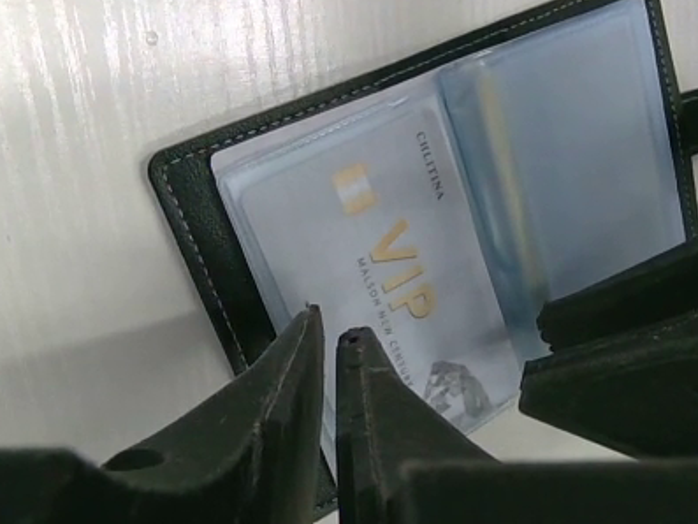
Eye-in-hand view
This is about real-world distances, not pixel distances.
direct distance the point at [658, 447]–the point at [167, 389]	0.113 m
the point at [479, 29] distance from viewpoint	0.184 m
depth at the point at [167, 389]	0.166 m
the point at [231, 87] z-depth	0.160 m
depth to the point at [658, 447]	0.151 m
